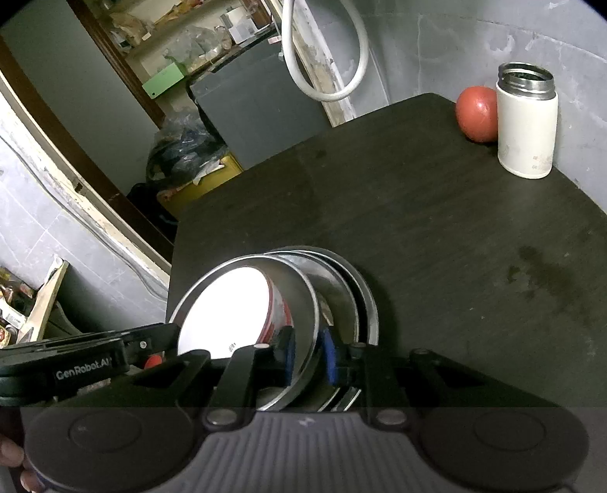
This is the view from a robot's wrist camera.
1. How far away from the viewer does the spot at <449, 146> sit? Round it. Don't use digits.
Thirty centimetres
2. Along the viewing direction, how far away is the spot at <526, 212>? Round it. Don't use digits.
Twenty centimetres
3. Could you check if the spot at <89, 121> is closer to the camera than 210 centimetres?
Yes
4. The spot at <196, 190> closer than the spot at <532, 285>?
No
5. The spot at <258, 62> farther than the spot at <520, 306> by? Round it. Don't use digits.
Sixty-five centimetres
